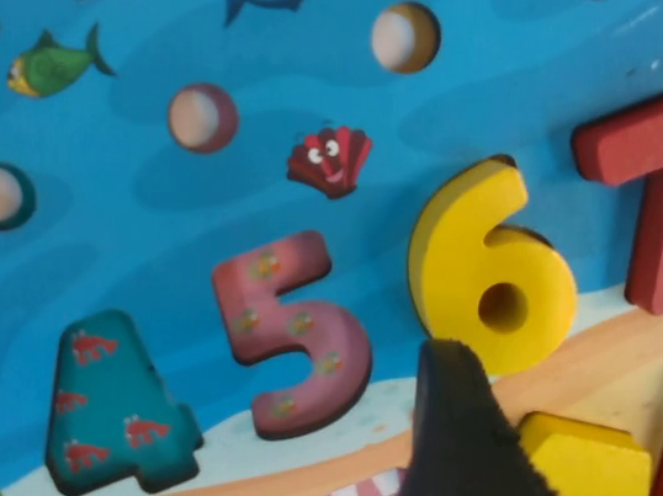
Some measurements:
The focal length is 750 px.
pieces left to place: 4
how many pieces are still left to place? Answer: there are 4 pieces left to place.
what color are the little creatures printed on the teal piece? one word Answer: red
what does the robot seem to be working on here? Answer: a puzzle with chunky pieces
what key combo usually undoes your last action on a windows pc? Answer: ctrl + z
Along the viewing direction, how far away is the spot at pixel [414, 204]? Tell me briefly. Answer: The spot at pixel [414, 204] sits 0.141 meters from the camera.
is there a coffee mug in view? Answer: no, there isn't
